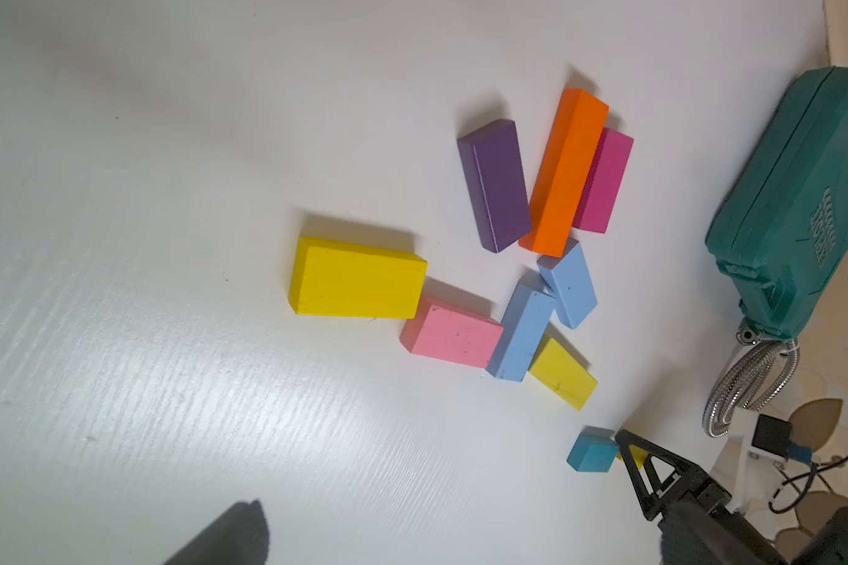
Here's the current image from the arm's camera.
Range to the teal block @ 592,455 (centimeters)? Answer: 38.3 centimeters.
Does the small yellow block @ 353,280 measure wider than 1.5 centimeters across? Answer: Yes.
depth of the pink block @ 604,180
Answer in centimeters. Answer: 26.3 centimeters.
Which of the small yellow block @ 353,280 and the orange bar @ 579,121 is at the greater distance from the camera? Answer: The orange bar.
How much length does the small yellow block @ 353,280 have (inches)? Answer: 2.4 inches.
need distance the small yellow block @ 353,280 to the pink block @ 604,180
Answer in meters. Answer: 0.170 meters.
